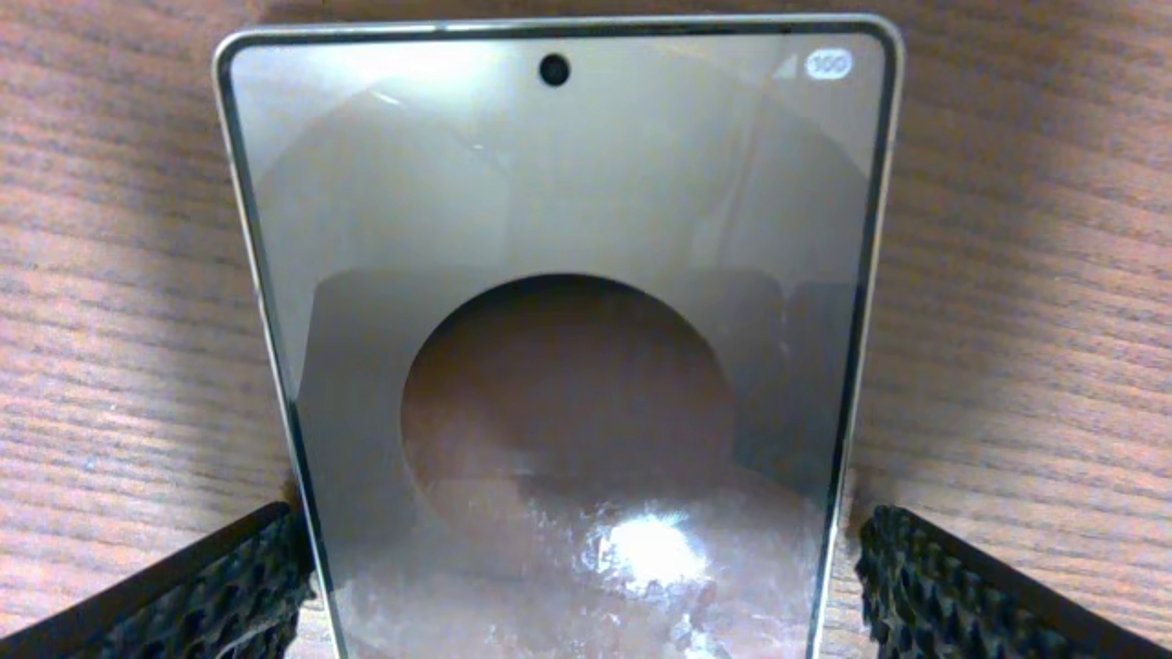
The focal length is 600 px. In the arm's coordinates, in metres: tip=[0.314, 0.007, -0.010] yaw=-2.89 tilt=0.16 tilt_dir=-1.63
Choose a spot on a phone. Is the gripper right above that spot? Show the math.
Phone: at (559, 200)
Going straight down, the gripper lands at: (585, 540)
Error right in the picture ≈ -0.004 m
Error up in the picture ≈ 0.054 m
Picture right, in the arm's axes = (cos(yaw), sin(yaw)) = (cos(-2.89), sin(-2.89)) = (-0.969, -0.249)
Picture up, in the arm's axes = (-sin(yaw), cos(yaw)) = (0.249, -0.969)
Move = error right * picture right + error up * picture up = -0.004 * (-0.969, -0.249) + 0.054 * (0.249, -0.969) = (0.017, -0.051) m
Target = tip + move = (0.314, 0.007) + (0.017, -0.051) = (0.331, -0.044) m
Distance to move = sqrt(0.017^2 + (-0.051)^2) = 0.054 m
Lined up (within 0.02 m)? 0.054 >= 0.02, so no
